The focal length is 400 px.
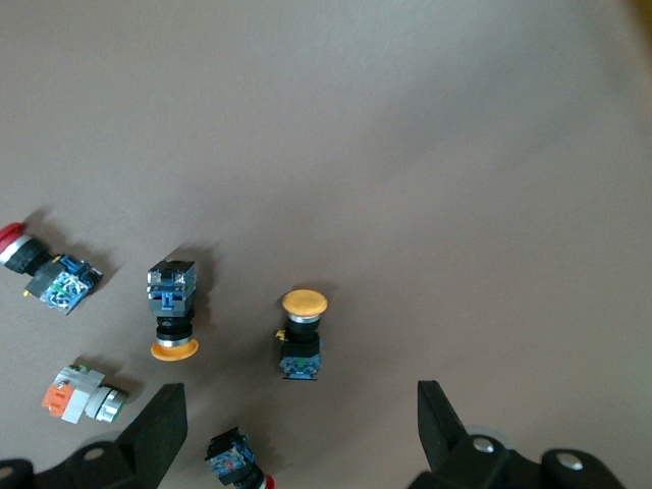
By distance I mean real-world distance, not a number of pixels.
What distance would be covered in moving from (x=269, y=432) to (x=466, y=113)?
14.20 inches

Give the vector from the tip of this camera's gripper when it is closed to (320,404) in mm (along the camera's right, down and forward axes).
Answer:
(3, 103, 239)

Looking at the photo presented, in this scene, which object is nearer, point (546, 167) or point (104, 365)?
point (546, 167)

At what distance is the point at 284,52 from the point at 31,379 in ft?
1.246

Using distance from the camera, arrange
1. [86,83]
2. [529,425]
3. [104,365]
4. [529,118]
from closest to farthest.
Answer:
[86,83] → [529,118] → [104,365] → [529,425]

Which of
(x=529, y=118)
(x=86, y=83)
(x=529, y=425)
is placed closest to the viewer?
(x=86, y=83)

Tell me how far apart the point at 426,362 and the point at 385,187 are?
18.3cm

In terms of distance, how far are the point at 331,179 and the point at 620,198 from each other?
0.860 feet

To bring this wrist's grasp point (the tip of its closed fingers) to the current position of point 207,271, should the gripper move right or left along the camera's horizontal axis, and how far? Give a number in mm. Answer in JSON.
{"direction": "left", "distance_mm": 97}

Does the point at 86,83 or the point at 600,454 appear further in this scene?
the point at 600,454

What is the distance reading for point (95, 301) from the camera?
1.156 ft

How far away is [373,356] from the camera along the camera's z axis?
1.274 feet

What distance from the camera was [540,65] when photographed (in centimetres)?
31.2

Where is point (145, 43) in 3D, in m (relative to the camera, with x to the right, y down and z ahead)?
(-0.136, -0.151, 0.291)

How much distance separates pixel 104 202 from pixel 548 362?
0.449 metres

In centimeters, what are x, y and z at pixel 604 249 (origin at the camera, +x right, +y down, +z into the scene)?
(26.0, 0.3, 36.7)

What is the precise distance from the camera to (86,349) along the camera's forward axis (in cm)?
36.8

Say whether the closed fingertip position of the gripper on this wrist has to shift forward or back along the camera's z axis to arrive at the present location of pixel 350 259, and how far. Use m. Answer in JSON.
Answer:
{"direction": "forward", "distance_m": 0.191}

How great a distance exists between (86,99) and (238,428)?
1.089ft

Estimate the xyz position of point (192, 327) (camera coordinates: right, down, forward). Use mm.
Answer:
(-119, 71, 344)

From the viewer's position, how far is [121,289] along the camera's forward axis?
0.351m

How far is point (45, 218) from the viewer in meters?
0.326

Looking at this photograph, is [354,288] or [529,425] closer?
[354,288]

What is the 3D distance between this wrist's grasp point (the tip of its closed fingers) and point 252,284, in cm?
20.3

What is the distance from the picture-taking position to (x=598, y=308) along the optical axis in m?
0.387

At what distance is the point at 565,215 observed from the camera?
1.161 feet

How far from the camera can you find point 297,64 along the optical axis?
0.302 m
